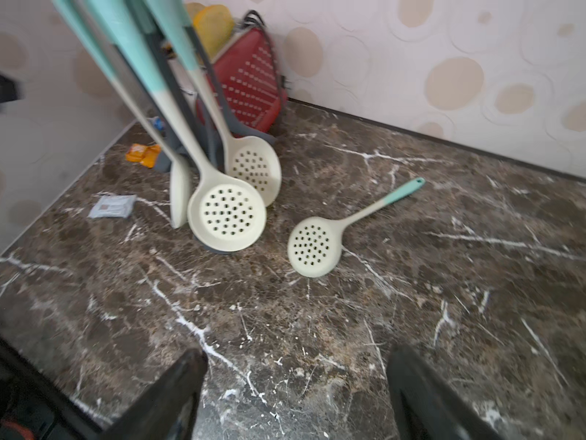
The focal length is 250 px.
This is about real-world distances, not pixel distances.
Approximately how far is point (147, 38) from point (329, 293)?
1.253 feet

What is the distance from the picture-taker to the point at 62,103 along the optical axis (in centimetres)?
58.0

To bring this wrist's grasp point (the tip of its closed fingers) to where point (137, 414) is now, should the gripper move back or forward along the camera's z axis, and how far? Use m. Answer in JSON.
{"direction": "back", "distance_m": 0.033}

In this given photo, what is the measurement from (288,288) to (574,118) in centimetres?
59.2

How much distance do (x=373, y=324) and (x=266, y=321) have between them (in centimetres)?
17.4

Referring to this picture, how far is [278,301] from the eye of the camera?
1.390ft

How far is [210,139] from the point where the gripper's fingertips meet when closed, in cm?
27.7

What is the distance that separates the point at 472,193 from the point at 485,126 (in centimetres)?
15.3

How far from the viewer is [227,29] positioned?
469 millimetres

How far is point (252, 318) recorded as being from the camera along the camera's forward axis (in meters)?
0.414

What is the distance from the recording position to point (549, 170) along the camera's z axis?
1.639ft

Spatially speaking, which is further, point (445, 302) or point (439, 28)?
point (439, 28)

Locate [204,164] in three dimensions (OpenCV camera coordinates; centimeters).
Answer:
(-10.4, -6.1, 29.2)

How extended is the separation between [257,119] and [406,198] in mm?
361

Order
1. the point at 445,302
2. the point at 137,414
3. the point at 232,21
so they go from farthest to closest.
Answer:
the point at 232,21
the point at 445,302
the point at 137,414

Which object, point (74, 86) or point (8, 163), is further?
point (74, 86)

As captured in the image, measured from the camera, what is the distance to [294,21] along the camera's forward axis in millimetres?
541

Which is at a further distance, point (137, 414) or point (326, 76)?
point (326, 76)

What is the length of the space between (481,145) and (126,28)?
66.2 centimetres

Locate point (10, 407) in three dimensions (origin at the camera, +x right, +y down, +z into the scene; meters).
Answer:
(-0.425, 0.262, 0.379)

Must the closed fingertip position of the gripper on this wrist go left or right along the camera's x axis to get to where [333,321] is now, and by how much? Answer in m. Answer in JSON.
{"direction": "right", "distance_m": 0.063}

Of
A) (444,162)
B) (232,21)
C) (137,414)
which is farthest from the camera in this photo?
(444,162)

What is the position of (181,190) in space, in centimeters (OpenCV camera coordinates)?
(-15.9, -3.8, 35.3)

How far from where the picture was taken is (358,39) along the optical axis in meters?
0.510

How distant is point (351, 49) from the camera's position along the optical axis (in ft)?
1.742

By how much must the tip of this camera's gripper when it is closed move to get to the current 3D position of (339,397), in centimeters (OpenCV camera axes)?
(6.5, 18.7, 25.7)

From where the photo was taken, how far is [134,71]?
8.03 inches
